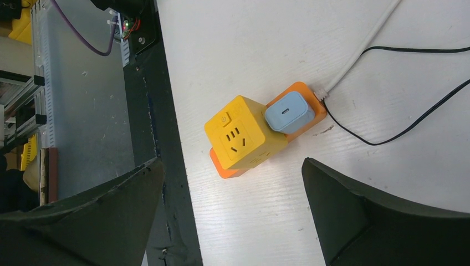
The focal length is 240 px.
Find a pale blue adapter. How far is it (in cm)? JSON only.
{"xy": [289, 113], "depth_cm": 23.5}
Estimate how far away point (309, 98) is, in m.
0.270
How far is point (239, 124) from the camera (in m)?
0.242
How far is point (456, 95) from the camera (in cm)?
22.6
